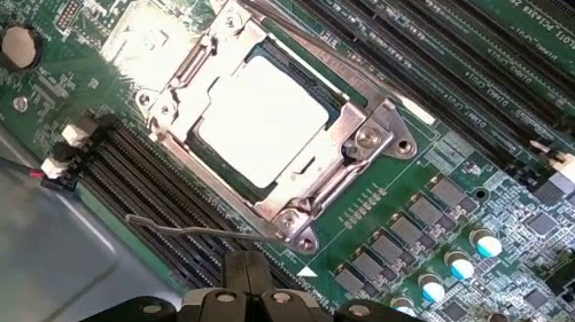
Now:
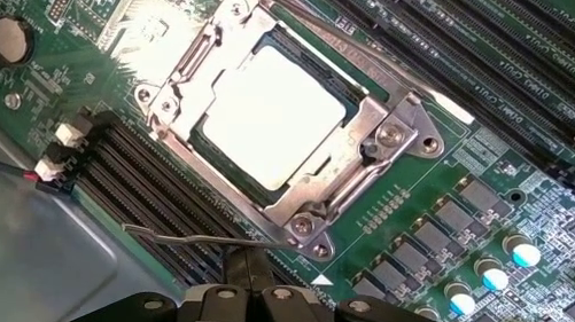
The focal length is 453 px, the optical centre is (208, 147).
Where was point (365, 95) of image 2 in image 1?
[346, 101]
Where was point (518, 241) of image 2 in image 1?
[482, 234]
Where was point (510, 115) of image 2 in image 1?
[474, 120]
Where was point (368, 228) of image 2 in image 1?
[349, 223]
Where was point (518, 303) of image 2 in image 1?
[483, 291]
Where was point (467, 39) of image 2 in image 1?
[436, 52]
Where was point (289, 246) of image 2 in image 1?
[277, 240]
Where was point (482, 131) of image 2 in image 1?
[450, 134]
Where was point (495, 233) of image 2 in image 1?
[462, 227]
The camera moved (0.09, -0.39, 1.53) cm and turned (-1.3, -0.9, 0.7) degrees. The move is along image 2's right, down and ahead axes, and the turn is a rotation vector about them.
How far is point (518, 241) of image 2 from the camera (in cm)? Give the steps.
Same point in image 1: (482, 234)
Lens distortion: small
With the camera's turn undone = (482, 234) rotated by (1.3, 0.9, -0.7) degrees = (492, 221)
Parallax in x = 492 − 518 = -26 px
Pixels from centre = 492 − 208 = 284 px
Depth = (focal length × move right − pixels from centre × move ahead) ÷ parallax = (453 × 0.09 − 284 × 1.53) ÷ (-26) = (40.77 − 434.52) ÷ (-26) = -393.75 ÷ (-26) = 15.1 cm
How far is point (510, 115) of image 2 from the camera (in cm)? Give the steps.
Same point in image 1: (474, 120)
Lens distortion: small
With the camera's turn undone = (474, 120) rotated by (1.3, 0.9, -0.7) degrees = (484, 106)
Parallax in x = 484 − 510 = -26 px
Pixels from centre = 484 − 208 = 276 px
Depth = (focal length × move right − pixels from centre × move ahead) ÷ parallax = (453 × 0.09 − 276 × 1.53) ÷ (-26) = (40.77 − 422.28) ÷ (-26) = -381.51 ÷ (-26) = 14.7 cm
